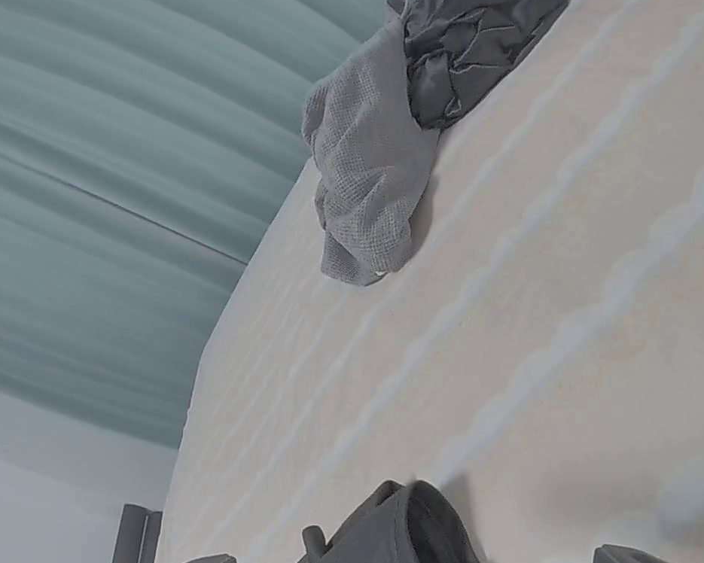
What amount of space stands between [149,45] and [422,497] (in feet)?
5.373

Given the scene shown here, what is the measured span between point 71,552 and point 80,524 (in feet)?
0.630

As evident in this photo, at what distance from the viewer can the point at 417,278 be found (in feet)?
0.909

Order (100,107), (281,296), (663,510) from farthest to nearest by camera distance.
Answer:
(100,107)
(281,296)
(663,510)

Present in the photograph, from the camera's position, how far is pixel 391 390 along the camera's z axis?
24.1 cm

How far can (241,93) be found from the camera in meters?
1.387

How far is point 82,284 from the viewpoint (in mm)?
1726

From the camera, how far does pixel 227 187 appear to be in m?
1.572

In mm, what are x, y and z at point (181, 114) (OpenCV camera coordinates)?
(-635, -636, 1403)

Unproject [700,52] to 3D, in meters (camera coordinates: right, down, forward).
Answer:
(0.164, -0.126, 0.139)

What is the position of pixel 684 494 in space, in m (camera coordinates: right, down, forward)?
(0.097, 0.058, 0.077)

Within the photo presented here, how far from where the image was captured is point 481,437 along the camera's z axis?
0.159 metres

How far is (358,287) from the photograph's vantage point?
1.199 ft

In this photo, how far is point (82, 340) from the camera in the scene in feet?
6.204

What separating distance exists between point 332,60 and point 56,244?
1417 millimetres

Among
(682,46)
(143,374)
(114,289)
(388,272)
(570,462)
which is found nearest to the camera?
(570,462)

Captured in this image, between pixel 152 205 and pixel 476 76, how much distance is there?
1.574 metres

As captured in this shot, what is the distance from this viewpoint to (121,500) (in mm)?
2021

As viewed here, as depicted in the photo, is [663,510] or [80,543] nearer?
[663,510]

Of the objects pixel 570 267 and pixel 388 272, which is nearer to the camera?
pixel 570 267

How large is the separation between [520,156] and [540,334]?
0.131 m

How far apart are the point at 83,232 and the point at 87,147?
15.22 inches

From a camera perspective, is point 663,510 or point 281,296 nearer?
point 663,510
